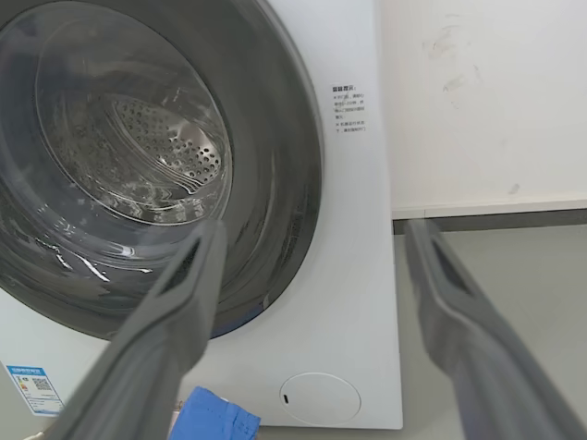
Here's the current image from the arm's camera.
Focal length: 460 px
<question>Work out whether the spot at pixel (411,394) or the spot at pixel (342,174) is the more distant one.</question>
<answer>The spot at pixel (411,394)</answer>
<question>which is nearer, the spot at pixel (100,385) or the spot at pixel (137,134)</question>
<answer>The spot at pixel (100,385)</answer>
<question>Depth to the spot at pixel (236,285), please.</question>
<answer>Around 50.9 cm</answer>
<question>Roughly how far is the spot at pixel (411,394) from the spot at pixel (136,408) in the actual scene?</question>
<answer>Around 74.7 cm</answer>
